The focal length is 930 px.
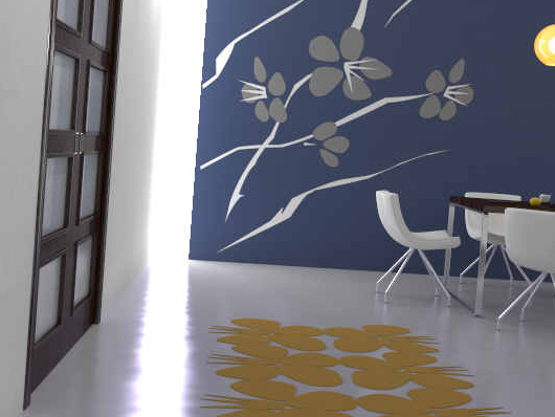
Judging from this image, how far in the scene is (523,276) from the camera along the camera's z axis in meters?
8.52

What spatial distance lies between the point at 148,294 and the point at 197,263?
1.76 metres

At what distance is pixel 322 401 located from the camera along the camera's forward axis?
13.3ft

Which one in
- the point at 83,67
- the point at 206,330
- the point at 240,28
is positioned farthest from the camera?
the point at 240,28

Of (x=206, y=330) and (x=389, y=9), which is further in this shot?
(x=389, y=9)

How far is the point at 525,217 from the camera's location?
5.79 meters

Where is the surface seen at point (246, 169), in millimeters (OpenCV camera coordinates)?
(-274, -355, 8386)

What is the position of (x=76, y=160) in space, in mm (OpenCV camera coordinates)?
(-952, -229, 4512)

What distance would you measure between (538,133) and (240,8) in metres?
2.96

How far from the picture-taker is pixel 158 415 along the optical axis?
3.74 metres

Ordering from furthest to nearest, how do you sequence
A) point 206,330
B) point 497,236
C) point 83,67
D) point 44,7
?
point 497,236, point 206,330, point 83,67, point 44,7

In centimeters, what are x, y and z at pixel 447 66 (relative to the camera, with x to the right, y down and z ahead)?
(156, -130, 837)

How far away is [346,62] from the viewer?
8.34 meters

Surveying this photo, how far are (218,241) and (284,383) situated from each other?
418 cm

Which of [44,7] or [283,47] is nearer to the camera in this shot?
[44,7]

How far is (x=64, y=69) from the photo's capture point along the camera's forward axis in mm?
4138

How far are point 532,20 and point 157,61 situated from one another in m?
3.46

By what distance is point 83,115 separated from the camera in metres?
4.58

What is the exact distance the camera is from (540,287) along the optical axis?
8.15m

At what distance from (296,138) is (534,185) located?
2249 millimetres

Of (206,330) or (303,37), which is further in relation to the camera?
(303,37)

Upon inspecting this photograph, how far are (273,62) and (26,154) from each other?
16.7 feet

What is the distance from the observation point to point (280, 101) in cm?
835
